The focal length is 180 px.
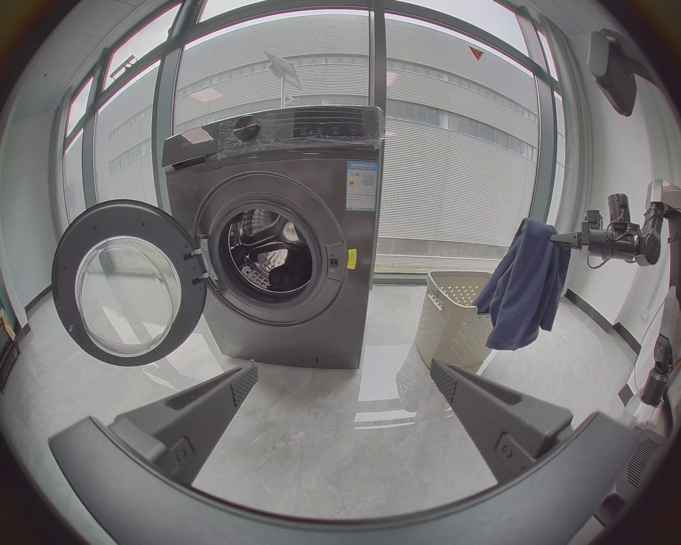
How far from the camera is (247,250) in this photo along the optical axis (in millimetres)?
767

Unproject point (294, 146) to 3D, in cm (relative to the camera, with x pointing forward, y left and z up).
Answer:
(34.2, 9.8, 27.0)

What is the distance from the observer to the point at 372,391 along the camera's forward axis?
0.60 meters

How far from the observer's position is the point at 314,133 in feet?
1.08

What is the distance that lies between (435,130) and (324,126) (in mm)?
1058

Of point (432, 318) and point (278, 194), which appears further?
point (432, 318)

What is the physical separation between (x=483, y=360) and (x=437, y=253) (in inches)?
34.05

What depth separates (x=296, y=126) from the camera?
32.5 centimetres

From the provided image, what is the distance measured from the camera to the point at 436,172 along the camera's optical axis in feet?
3.44

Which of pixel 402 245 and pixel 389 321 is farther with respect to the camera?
pixel 402 245

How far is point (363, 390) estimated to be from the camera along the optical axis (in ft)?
2.00

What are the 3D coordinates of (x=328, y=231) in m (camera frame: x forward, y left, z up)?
(0.443, 0.028, 0.098)

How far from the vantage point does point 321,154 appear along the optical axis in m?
0.35

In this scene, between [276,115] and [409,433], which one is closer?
[276,115]

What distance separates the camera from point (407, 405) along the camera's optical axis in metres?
0.54

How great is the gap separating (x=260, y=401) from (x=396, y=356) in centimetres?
57.7

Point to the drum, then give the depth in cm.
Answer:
(283, 273), 71.2 cm

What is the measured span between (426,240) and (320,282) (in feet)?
3.48
